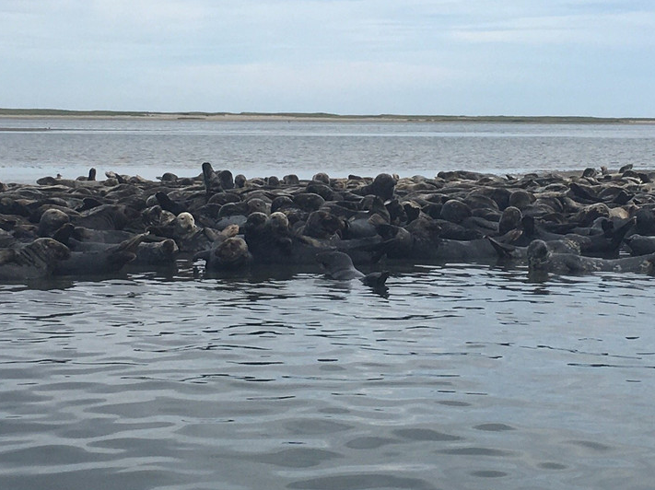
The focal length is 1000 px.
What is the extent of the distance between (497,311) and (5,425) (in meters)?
5.70

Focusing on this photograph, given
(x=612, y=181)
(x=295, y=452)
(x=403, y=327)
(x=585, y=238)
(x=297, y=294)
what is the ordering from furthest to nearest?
(x=612, y=181) > (x=585, y=238) > (x=297, y=294) > (x=403, y=327) > (x=295, y=452)

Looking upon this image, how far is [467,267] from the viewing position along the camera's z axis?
14.7 m

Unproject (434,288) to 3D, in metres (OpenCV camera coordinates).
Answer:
(1.35, 0.55, 12.63)

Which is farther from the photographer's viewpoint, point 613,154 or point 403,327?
point 613,154

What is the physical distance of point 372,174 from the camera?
37.7 meters

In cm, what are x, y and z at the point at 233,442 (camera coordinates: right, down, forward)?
(-60, 126, 647)

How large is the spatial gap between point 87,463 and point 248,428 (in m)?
1.10

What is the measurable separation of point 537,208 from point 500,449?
12706 mm

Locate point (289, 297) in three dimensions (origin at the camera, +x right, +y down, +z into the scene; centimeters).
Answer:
(-45, 62, 1193)

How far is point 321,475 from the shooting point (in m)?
5.88

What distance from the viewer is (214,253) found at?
1376cm

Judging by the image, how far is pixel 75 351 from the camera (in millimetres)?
9038

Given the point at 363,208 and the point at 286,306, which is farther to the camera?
the point at 363,208

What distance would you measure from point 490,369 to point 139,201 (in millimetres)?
11013

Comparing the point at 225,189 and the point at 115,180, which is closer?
the point at 225,189

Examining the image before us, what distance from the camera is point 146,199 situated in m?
18.5

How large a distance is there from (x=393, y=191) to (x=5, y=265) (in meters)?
8.56

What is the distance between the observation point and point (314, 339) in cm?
946

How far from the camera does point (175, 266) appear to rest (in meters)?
14.6

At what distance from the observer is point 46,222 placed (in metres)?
15.5

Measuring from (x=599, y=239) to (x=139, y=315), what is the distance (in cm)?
786

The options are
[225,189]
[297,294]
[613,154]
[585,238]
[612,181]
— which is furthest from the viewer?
[613,154]
